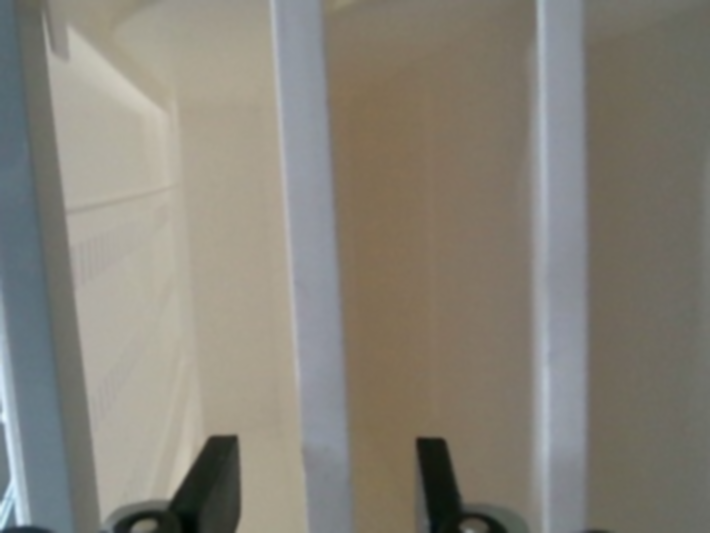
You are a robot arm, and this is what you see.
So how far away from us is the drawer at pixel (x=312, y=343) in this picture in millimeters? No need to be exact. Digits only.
158
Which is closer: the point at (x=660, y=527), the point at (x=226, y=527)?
point at (x=226, y=527)
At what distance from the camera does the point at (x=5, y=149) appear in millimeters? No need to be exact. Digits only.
138
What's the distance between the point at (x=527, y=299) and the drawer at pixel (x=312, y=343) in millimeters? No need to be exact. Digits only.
66
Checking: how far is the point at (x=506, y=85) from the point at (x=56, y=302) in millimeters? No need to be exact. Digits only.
130
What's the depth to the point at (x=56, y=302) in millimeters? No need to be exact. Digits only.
148
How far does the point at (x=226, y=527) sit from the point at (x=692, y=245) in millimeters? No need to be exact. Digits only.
160
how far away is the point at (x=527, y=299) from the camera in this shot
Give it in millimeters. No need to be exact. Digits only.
186
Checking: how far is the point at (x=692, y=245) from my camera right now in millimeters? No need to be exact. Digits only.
203
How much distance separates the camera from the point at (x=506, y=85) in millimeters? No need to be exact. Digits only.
182
